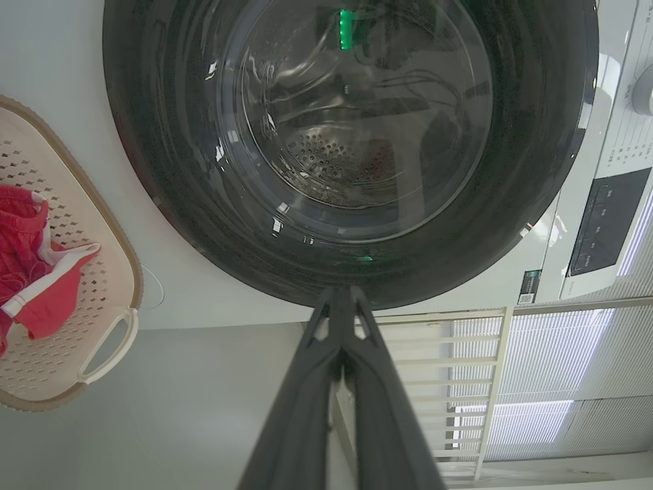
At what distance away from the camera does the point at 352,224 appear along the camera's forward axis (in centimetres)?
47.4

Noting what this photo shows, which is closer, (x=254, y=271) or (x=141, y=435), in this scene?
(x=254, y=271)

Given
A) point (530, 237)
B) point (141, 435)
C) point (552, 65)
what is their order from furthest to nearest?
point (141, 435), point (530, 237), point (552, 65)

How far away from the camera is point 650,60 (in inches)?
11.95

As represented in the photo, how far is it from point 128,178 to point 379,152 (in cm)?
33.5

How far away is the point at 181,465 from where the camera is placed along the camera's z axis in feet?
2.579

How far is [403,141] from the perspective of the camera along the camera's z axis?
415 mm

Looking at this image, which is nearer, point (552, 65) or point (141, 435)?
point (552, 65)

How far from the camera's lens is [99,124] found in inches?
16.94

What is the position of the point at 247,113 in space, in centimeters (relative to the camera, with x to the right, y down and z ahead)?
(-9.4, -15.8, 41.0)

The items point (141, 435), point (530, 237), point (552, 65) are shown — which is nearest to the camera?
point (552, 65)

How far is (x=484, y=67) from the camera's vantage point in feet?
1.096

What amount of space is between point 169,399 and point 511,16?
2.974ft

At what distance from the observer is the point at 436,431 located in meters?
2.155

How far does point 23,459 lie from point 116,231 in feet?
1.105

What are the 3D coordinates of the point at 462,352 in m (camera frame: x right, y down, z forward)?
(0.796, 0.629, 1.828)

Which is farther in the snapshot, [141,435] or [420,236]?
[141,435]

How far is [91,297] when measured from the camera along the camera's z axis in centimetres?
49.5

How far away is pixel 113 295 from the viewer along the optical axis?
0.495m

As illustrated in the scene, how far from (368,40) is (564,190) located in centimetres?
29.0

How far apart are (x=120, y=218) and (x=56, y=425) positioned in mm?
327

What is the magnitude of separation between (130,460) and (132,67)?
688mm

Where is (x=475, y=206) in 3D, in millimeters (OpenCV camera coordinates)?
(189, -49, 403)
